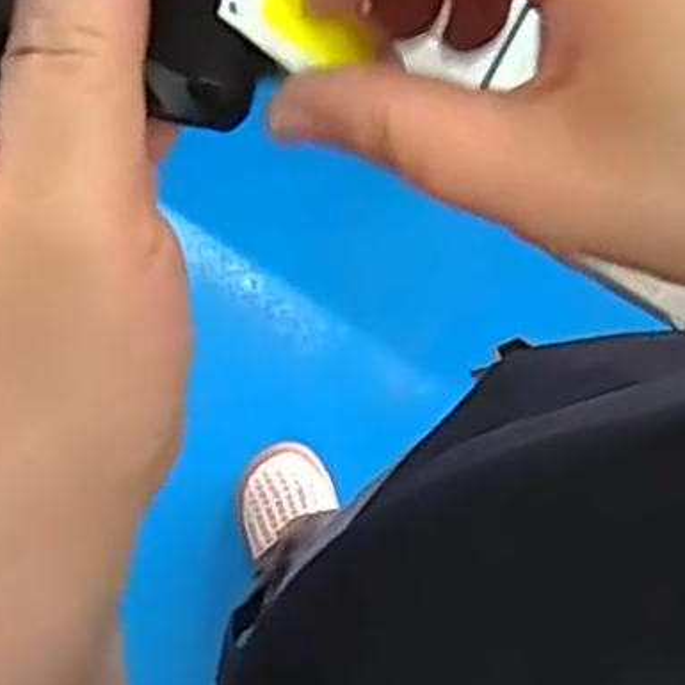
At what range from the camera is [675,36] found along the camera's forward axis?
162 mm

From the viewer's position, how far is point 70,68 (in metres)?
0.17

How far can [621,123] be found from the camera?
174mm

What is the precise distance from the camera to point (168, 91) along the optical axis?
0.21 meters

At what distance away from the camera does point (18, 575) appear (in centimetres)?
18.0

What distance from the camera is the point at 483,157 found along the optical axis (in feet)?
0.63

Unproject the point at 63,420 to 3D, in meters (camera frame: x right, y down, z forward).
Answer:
(-0.040, 0.011, 0.169)

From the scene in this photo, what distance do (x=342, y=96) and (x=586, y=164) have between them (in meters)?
0.05

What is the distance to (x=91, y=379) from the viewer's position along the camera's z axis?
0.559 ft

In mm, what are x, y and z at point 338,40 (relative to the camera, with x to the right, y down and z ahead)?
(-1, -57, 214)

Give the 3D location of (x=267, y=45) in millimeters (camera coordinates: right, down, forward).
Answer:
(-13, -53, 200)

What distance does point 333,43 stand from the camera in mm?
212

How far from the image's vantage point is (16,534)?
0.582 feet
